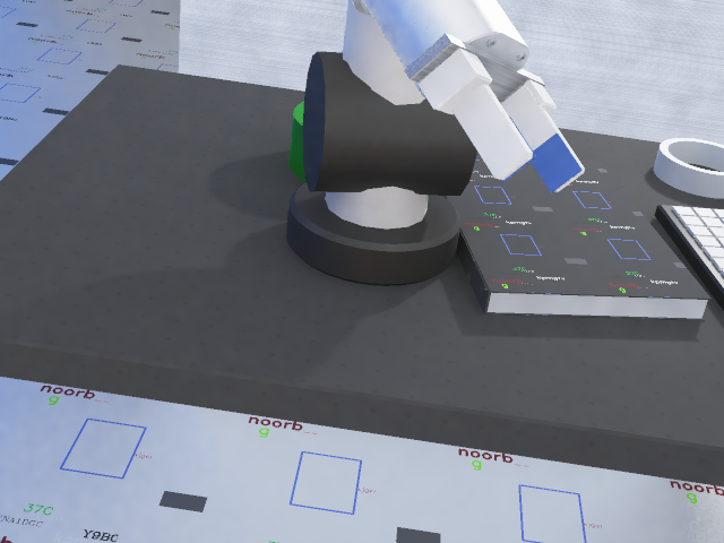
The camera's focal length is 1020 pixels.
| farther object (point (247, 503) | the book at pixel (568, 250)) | point (247, 503) |
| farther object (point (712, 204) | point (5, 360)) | point (712, 204) |
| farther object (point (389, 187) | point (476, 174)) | point (476, 174) |
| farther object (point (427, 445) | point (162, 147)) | point (427, 445) |
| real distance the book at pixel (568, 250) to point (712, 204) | 24.0 centimetres |
